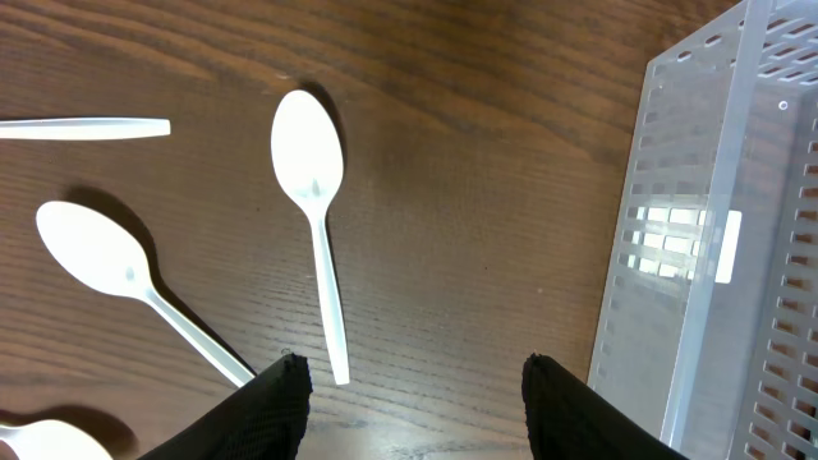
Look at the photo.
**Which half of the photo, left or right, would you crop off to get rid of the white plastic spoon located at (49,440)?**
left

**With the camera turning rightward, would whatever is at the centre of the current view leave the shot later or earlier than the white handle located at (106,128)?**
later

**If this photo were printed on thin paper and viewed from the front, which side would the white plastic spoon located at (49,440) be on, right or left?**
left

